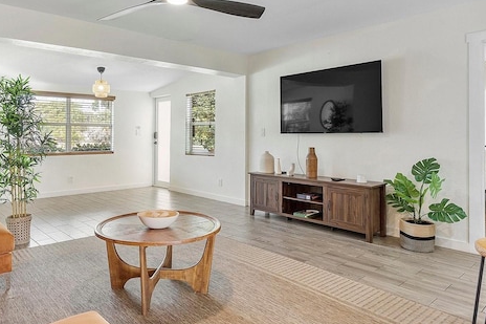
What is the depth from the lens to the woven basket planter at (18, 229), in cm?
388.5
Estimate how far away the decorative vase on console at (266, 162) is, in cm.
512.9
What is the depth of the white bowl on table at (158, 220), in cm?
256.0
